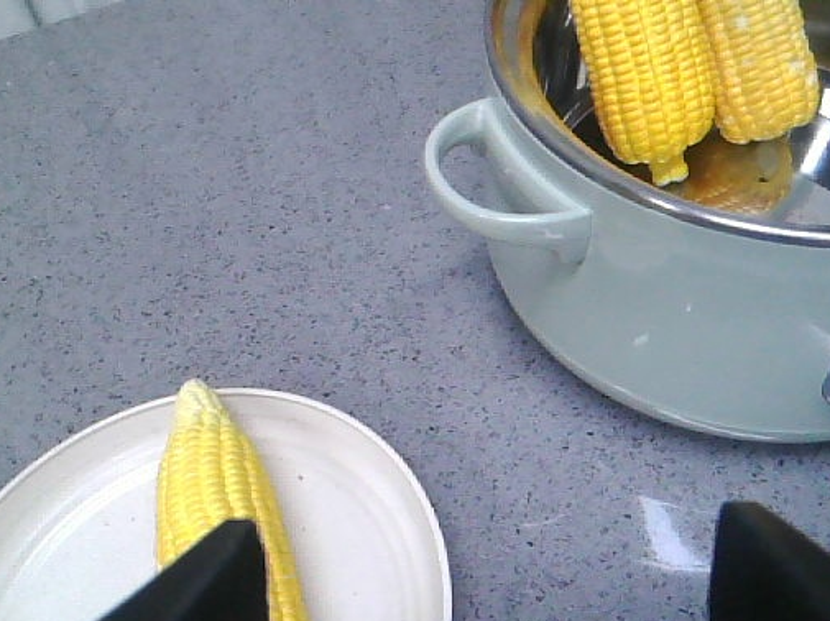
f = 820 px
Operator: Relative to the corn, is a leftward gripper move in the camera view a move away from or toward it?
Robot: Away from.
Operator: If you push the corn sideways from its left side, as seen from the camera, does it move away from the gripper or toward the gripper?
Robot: Away from the gripper.
